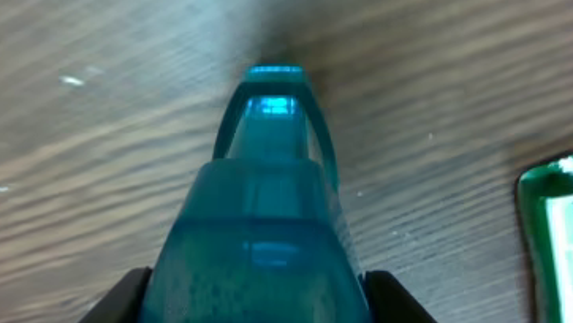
Tell me the distance between the surface at (288, 49) and the surface at (440, 159).

Approximately 0.080 m

Can you tell how far the surface at (453, 43) is from the camera?

Approximately 0.205 m

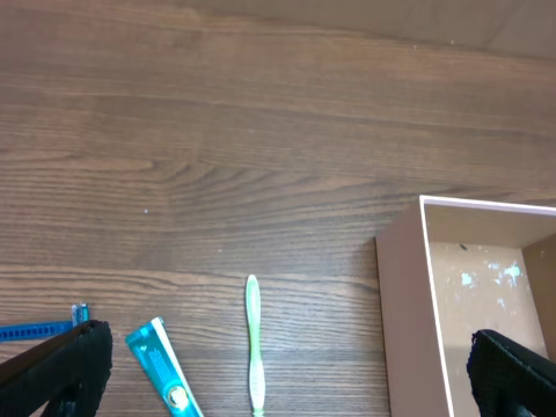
Tell me the distance between the surface at (504, 85) and the surface at (226, 335).

Approximately 0.536 m

Can you tell how far the surface at (504, 85) is from the camera?

Approximately 0.556 m

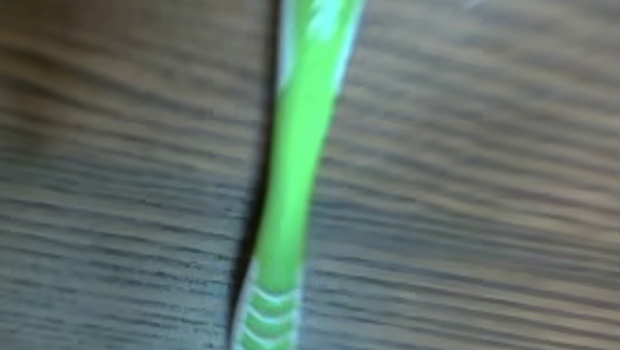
Tell me the distance between the surface at (112, 32) and the surface at (169, 207).

Approximately 0.034 m

Can you tell how far the surface at (55, 13) is from the camera?

Approximately 0.115 m

